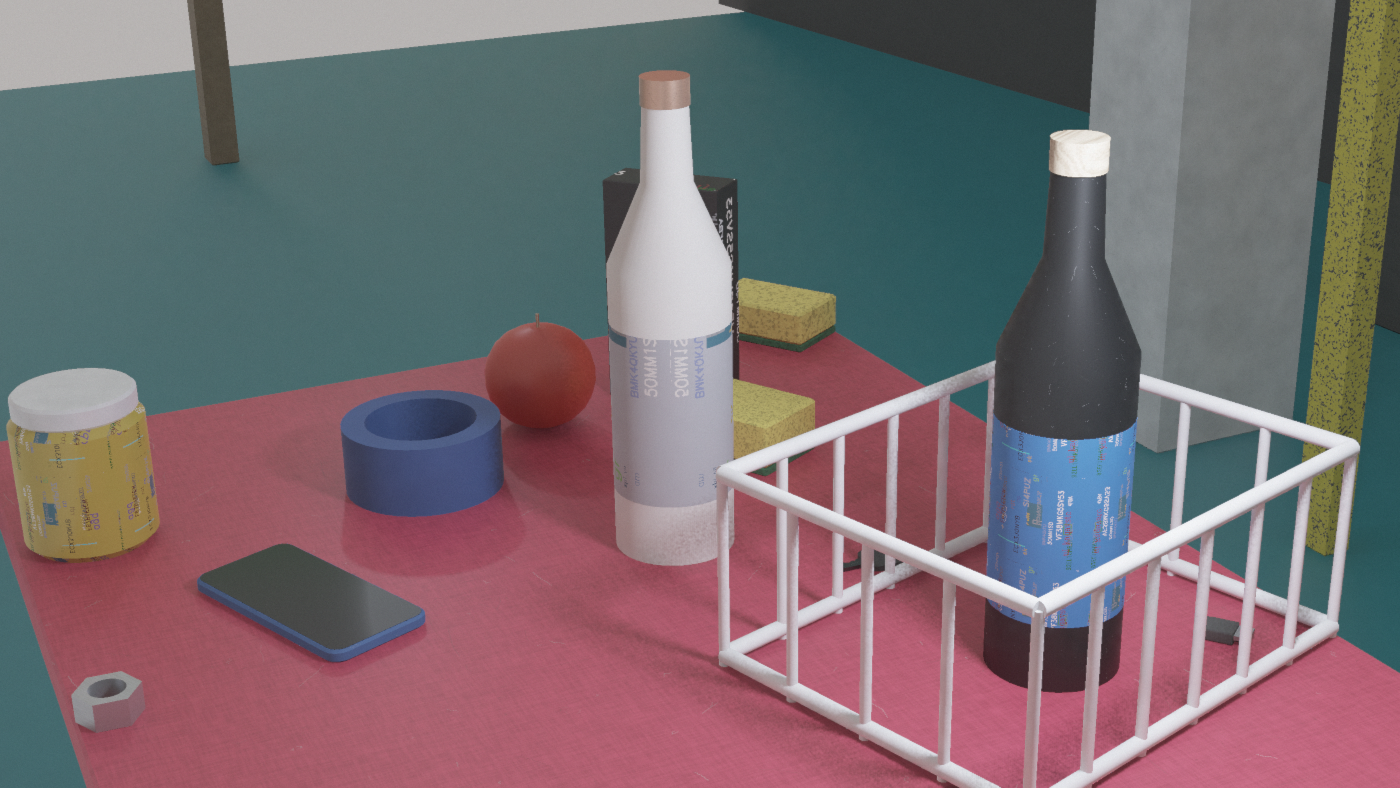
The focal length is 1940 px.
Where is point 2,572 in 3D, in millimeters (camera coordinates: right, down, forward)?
(-928, 237, 2578)

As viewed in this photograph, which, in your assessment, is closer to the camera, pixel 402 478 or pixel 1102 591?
pixel 1102 591

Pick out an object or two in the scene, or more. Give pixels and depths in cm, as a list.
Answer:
- plug (1223,630): 110.5 cm

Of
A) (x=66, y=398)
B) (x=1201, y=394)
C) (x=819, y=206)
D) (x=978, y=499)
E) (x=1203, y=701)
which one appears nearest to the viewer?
(x=1203, y=701)

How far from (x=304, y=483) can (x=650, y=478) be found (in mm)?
284

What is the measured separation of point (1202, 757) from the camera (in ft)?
3.271

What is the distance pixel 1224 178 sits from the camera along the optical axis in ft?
9.047

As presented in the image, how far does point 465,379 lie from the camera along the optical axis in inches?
59.85

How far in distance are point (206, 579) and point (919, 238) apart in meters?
2.858

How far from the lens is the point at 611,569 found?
1208 mm

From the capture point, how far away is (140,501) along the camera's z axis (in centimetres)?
123.6

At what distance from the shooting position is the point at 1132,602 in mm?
1156

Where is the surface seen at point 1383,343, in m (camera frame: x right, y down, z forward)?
(1.164, -0.086, 3.301)

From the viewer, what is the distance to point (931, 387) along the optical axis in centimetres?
115.4

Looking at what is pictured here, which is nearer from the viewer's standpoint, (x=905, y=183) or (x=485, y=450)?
(x=485, y=450)

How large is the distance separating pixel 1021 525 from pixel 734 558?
241mm

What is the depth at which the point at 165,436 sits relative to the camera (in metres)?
1.422

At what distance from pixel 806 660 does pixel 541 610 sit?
0.168 meters
